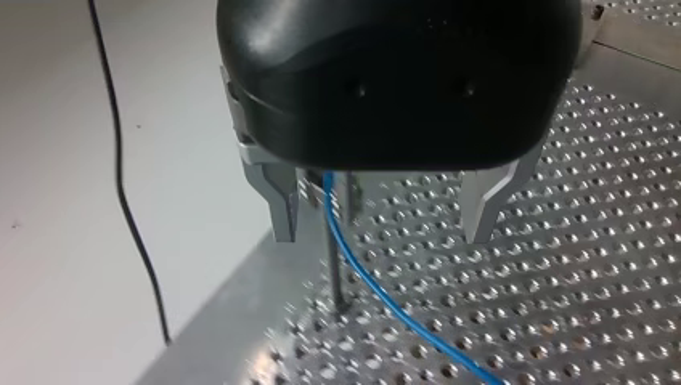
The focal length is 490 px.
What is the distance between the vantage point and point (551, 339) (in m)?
0.301

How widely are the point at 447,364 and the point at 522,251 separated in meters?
0.099

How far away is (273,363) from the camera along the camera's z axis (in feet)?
0.973

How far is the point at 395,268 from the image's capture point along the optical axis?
1.095ft

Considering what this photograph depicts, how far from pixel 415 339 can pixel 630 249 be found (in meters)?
0.164

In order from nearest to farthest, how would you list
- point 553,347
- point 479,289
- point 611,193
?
point 553,347
point 479,289
point 611,193

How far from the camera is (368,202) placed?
0.364 m

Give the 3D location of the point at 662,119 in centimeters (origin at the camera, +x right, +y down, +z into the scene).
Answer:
(26.3, -7.4, 40.7)

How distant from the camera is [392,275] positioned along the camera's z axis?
0.333 meters

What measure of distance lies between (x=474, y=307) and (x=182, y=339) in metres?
0.186

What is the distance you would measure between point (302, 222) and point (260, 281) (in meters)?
0.054

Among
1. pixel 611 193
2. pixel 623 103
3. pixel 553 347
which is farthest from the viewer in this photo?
pixel 623 103

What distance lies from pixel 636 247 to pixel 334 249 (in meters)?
0.223

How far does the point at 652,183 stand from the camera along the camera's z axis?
0.369 metres

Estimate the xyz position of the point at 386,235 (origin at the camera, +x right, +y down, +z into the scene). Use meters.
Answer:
(0.029, 0.020, 0.349)

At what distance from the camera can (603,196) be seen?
364 millimetres

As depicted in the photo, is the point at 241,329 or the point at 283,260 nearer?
the point at 241,329

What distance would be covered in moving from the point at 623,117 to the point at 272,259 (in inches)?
12.36

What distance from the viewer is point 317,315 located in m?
0.314

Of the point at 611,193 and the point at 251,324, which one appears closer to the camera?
the point at 251,324

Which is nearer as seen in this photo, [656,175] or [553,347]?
[553,347]

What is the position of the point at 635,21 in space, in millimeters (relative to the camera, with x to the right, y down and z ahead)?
(288, -186, 487)

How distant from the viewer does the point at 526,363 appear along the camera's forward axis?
0.292 m
